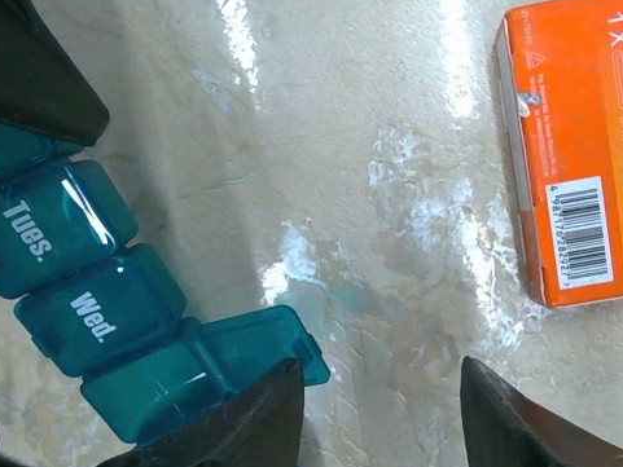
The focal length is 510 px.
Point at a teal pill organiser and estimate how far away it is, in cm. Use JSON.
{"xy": [38, 228], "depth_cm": 13.7}
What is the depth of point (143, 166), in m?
0.20
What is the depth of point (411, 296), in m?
0.20
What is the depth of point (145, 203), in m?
0.20
